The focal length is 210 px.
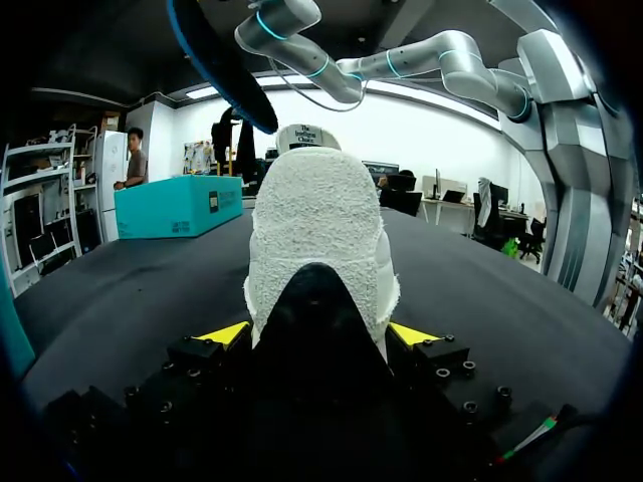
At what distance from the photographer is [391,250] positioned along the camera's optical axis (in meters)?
0.35

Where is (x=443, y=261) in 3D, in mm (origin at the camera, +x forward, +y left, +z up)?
(294, -195, -24)

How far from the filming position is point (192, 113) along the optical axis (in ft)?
8.84

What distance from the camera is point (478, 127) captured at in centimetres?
278.0

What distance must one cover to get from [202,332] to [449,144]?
13.479ft

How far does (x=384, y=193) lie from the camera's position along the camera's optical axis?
196.1 cm

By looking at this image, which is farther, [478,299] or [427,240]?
[427,240]

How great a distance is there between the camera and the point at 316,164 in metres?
0.07

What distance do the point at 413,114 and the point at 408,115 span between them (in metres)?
0.11

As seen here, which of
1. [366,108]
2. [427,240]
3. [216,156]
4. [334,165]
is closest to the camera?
[334,165]

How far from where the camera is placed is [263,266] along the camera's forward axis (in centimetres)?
7.8

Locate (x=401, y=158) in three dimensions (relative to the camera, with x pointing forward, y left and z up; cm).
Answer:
(301.3, -130.2, 140.9)

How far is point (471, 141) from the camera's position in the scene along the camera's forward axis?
2874 millimetres

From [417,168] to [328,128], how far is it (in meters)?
1.57

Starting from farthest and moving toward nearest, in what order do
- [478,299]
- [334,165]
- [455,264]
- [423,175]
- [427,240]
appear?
[423,175] → [427,240] → [455,264] → [478,299] → [334,165]

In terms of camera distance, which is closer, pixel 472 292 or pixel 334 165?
pixel 334 165

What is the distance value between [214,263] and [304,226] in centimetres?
24.8

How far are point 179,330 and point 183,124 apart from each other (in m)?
4.13

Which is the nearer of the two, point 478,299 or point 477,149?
point 478,299

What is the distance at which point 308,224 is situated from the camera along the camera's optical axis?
0.07m

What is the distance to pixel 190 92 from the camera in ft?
7.11

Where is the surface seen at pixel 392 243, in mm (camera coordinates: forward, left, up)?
(394, -140, 5)

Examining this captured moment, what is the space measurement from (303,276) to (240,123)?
2718mm
